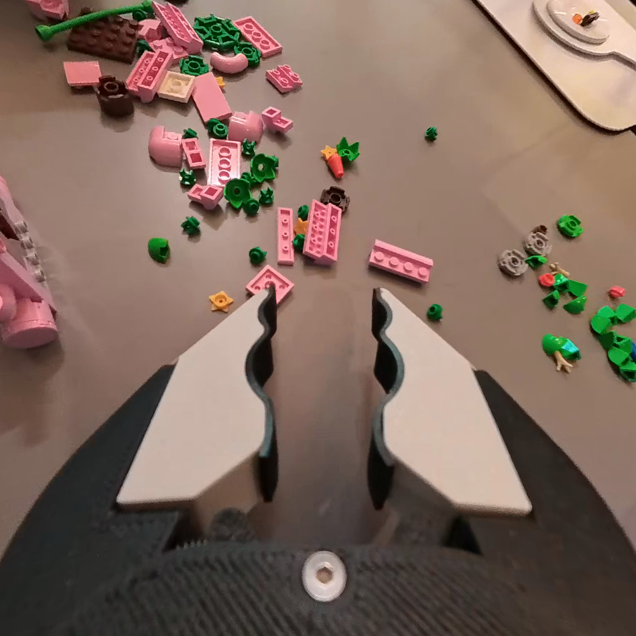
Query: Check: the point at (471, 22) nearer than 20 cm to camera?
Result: No
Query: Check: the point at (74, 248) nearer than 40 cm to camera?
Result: Yes
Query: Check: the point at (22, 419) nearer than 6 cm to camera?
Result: No
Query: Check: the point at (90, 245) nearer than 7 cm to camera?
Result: No
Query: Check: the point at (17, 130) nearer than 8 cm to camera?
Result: No
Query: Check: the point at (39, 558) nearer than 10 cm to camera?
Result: Yes
